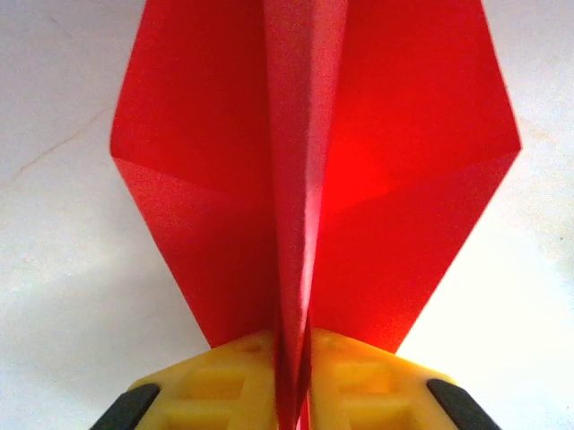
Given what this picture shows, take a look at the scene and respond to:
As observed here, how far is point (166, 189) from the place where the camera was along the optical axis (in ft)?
0.23

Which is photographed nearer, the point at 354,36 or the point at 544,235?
the point at 354,36

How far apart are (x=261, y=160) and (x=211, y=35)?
24 millimetres

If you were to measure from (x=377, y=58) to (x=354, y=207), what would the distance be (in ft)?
0.09

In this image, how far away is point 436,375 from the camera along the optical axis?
6.6 centimetres

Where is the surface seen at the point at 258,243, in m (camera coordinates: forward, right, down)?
(0.073, -0.006, 0.006)

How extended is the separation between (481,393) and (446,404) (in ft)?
0.34

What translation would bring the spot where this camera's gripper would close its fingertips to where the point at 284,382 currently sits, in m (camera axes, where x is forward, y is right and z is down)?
(-0.018, -0.002, 0.002)

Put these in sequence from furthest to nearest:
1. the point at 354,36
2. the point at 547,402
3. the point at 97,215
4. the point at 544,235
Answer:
the point at 547,402 > the point at 544,235 > the point at 97,215 > the point at 354,36

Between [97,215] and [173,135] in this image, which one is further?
[97,215]

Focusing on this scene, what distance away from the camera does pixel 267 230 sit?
0.07 m

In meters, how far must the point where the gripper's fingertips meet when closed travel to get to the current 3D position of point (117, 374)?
0.05

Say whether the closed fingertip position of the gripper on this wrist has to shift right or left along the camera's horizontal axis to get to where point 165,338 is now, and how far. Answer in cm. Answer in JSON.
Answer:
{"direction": "left", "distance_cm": 3.7}

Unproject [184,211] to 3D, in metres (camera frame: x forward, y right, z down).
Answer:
(0.071, -0.021, -0.001)

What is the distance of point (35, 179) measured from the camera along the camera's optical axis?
84mm

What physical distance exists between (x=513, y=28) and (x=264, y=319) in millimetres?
109

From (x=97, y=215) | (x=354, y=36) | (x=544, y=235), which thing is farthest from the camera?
(x=544, y=235)

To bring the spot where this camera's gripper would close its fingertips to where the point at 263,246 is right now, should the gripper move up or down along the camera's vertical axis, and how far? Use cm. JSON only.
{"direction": "up", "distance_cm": 2.8}

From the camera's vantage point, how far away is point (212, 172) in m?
0.07

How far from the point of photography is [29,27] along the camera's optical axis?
7.6cm

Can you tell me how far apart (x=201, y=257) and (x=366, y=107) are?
0.04 metres

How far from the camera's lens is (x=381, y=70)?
63 millimetres

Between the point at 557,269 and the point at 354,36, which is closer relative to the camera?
the point at 354,36

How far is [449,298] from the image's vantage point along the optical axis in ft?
0.40

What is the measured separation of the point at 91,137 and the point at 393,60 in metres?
0.07

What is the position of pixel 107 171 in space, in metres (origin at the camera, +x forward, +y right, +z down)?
(0.087, -0.045, -0.011)

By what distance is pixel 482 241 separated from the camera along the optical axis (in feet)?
0.39
